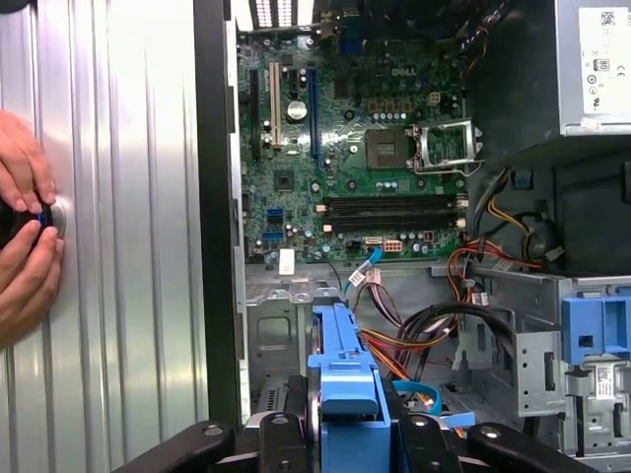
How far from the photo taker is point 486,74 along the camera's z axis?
38.5 centimetres

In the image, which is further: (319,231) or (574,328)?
(319,231)

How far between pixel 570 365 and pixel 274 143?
321 mm

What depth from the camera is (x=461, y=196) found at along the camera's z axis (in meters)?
0.415

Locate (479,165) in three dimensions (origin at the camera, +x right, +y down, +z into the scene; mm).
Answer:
(170, -79, 402)

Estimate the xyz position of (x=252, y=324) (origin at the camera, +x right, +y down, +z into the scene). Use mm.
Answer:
(-69, 91, 426)

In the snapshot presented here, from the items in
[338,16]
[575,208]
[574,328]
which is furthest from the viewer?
[575,208]

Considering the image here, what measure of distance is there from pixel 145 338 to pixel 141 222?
0.127 metres

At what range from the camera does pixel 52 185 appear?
405 mm

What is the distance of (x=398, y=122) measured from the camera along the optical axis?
42.1 cm

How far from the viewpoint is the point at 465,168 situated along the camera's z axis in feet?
1.342

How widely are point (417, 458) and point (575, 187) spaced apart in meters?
0.417

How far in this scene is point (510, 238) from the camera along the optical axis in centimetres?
43.8

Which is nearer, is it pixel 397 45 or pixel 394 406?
pixel 394 406

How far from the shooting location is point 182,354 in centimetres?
42.5

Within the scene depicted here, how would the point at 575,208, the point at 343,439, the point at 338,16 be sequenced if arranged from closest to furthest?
the point at 343,439 → the point at 338,16 → the point at 575,208

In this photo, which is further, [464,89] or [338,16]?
[464,89]

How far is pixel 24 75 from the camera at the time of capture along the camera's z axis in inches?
16.23

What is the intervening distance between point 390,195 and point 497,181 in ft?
0.372

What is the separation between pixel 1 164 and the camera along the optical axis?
1.170ft

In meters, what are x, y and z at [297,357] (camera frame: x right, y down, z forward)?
(-0.020, 0.127, 0.429)

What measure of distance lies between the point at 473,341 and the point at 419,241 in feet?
0.375
